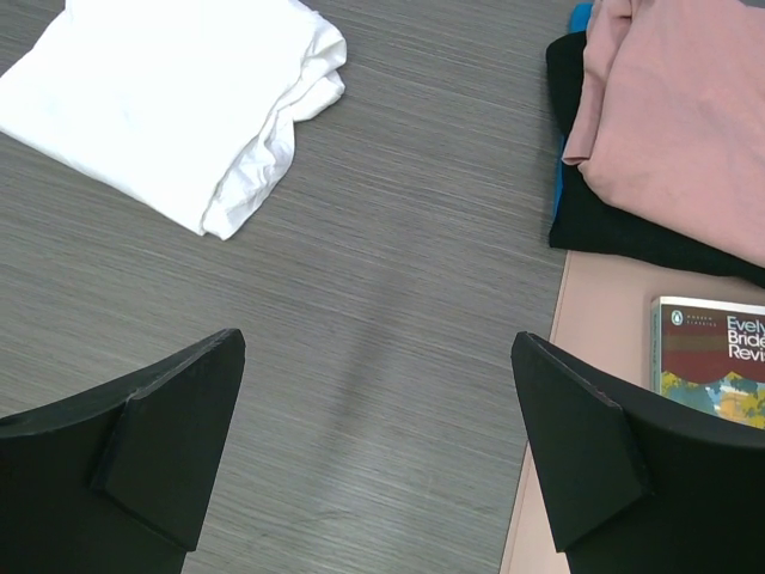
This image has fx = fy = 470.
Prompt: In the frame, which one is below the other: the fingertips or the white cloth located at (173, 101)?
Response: In the frame, the fingertips are below the white cloth located at (173, 101).

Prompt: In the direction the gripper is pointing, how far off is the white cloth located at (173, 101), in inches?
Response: About 10.5 inches along the axis.

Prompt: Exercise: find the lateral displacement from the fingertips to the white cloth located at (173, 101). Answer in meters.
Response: It's 0.165 meters to the left.

